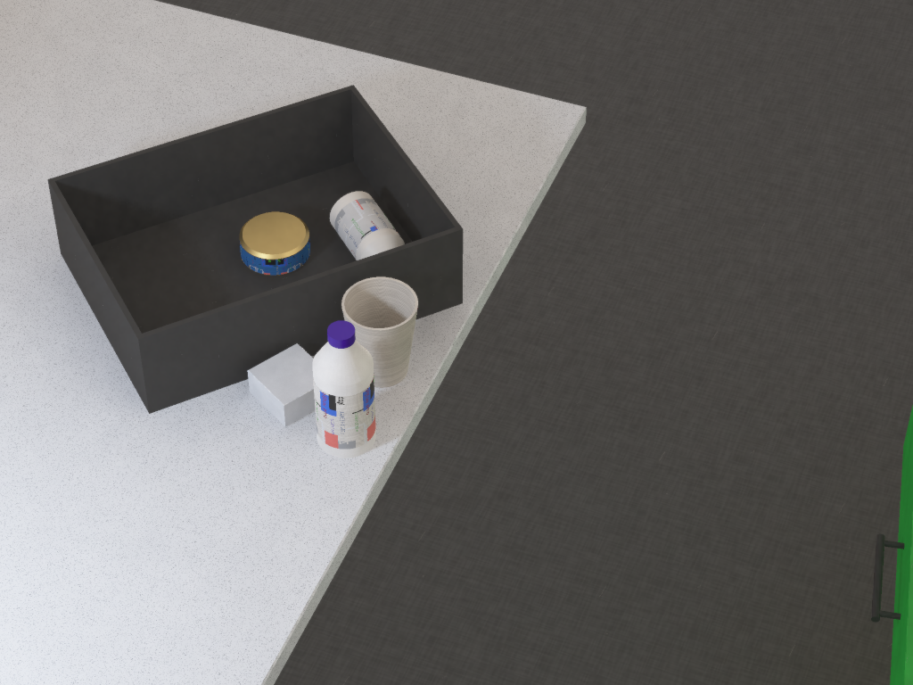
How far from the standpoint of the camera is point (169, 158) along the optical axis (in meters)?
2.555

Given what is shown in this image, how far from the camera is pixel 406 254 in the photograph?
2.421 metres

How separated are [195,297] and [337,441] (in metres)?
0.312

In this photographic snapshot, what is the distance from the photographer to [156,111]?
2777mm

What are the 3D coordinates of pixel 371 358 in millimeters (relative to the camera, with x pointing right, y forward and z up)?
(-93, 2290, -17)

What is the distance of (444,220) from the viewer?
8.091 ft

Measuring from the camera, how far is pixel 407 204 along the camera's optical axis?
2569 mm

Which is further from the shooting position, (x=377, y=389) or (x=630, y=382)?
(x=630, y=382)

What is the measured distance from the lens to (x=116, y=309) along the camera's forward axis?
237.0 centimetres

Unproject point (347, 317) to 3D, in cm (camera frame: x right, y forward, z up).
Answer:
(-12.2, 235.3, 2.7)

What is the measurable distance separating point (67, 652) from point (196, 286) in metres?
0.547

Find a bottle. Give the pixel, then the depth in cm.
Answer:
(363, 226), 252.9 cm

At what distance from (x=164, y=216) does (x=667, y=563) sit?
3.229 feet

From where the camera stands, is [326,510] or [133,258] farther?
[133,258]

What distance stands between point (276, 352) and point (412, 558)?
2.600 feet

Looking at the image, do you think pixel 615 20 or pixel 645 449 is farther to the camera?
pixel 615 20

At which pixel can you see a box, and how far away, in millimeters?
[284,384], 2377 millimeters

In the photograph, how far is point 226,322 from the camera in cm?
235.6

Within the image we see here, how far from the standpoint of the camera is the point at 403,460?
3.280 meters
